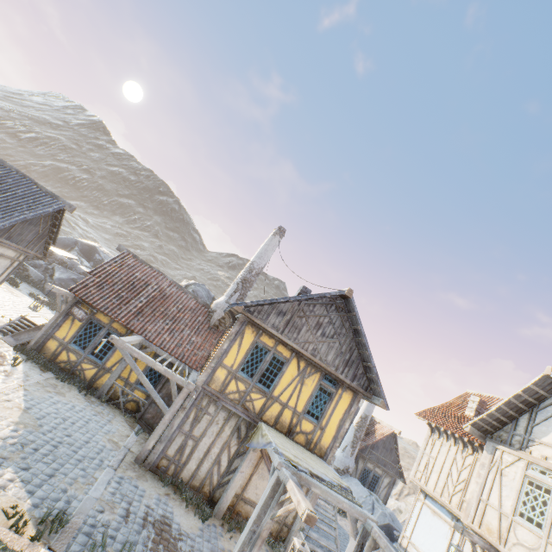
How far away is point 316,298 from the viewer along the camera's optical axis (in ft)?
36.5

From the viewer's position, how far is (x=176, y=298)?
14.6m

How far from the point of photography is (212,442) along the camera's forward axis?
964 centimetres

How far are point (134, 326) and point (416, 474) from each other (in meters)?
15.8

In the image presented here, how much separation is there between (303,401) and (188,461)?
14.6ft

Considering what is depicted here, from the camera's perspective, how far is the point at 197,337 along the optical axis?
539 inches

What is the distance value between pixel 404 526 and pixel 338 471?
6645mm

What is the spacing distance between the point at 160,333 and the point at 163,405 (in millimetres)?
3992

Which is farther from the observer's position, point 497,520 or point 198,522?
point 497,520

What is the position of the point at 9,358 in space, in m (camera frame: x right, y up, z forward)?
(-9.88, -3.05, 10.21)

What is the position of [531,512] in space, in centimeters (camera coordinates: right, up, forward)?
(783, -725, 845)

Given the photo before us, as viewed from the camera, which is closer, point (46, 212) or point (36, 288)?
point (46, 212)

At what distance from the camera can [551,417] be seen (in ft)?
31.6

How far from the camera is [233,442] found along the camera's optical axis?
9.80 m

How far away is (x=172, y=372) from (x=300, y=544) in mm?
6271

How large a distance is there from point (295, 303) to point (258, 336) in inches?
76.4

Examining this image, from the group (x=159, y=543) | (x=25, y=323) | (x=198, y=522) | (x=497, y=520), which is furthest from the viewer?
(x=25, y=323)

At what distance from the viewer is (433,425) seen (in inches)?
568

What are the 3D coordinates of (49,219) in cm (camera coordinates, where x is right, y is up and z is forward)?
(-1153, 288, 1405)

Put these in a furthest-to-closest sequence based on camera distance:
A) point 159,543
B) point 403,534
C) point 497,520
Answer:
point 403,534, point 497,520, point 159,543

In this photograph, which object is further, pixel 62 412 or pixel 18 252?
pixel 18 252

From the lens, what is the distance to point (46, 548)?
509cm

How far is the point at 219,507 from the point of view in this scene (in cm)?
898
